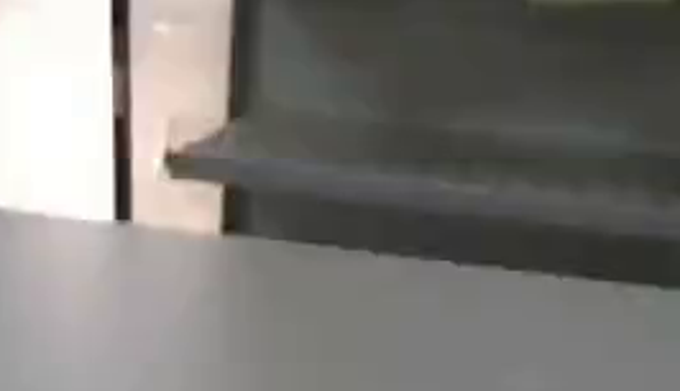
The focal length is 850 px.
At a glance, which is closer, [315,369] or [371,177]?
[315,369]

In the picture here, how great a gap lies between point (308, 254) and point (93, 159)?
1.39m

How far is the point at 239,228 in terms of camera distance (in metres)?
1.63

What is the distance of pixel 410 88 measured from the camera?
1548 mm

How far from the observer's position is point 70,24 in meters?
1.91

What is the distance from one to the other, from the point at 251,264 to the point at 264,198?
97.6 cm

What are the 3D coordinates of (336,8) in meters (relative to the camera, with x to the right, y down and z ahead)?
(0.000, -0.324, 1.547)

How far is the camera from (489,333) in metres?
0.53

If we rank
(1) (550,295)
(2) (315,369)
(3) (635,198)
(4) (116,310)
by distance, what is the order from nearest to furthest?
(2) (315,369) → (4) (116,310) → (1) (550,295) → (3) (635,198)

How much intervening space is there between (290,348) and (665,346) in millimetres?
241

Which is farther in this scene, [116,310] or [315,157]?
[315,157]

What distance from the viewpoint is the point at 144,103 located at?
1880 mm

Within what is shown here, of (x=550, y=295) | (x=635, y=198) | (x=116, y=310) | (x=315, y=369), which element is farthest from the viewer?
(x=635, y=198)

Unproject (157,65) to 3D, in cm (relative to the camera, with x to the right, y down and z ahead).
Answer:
(-36.1, -26.0, 184.8)

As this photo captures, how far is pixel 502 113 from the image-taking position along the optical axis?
60.01 inches

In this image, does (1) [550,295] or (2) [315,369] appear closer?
(2) [315,369]

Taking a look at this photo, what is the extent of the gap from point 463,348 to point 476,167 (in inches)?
32.55

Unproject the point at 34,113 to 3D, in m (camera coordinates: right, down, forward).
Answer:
(-0.642, -0.168, 1.979)

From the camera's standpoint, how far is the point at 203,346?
1.609 ft

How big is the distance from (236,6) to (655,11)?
73.6cm

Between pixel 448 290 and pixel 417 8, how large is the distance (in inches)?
39.10

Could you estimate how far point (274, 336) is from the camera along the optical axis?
511 millimetres

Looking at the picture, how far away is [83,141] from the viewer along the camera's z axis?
6.420 feet
